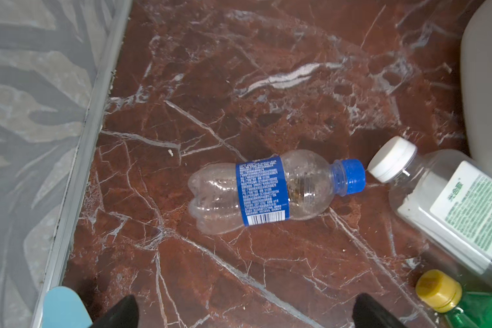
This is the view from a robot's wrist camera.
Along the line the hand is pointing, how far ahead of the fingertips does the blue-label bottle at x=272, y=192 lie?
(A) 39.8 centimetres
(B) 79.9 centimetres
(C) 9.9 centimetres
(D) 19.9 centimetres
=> (C) 9.9 centimetres
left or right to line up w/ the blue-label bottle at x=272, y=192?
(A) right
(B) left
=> (A) right
